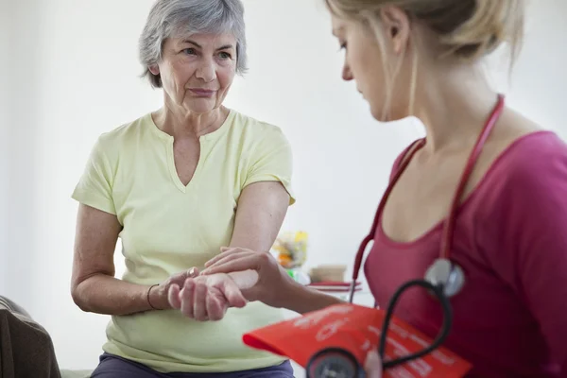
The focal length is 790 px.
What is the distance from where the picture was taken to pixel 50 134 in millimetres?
3541

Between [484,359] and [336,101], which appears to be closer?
[484,359]

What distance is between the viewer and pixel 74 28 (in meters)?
3.54

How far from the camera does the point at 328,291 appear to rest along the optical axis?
2.92m

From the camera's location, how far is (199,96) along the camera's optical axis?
1.90 metres

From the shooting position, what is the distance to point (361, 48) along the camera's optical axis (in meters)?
1.11

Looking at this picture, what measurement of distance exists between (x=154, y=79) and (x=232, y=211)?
480 mm

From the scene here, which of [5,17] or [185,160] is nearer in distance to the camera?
[185,160]

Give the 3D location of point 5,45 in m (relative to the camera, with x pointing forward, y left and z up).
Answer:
(3.50, 1.23, 0.63)

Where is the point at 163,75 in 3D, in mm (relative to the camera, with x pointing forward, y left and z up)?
(1977, 297, 283)

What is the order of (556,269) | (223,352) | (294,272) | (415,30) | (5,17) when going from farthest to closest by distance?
(5,17) > (294,272) > (223,352) > (415,30) > (556,269)

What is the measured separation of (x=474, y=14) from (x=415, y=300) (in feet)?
1.27

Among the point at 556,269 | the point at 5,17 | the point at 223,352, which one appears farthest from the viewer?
the point at 5,17

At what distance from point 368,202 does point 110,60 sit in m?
1.34

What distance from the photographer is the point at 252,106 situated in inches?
144

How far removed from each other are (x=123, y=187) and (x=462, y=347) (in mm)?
1077

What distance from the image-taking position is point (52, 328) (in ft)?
11.6

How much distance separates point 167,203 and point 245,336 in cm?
87

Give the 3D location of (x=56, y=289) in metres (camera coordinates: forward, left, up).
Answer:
(3.54, 1.01, -0.45)

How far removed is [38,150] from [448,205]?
2827mm

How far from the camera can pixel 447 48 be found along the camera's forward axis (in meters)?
1.08

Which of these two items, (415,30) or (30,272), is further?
(30,272)

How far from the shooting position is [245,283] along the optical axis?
141cm
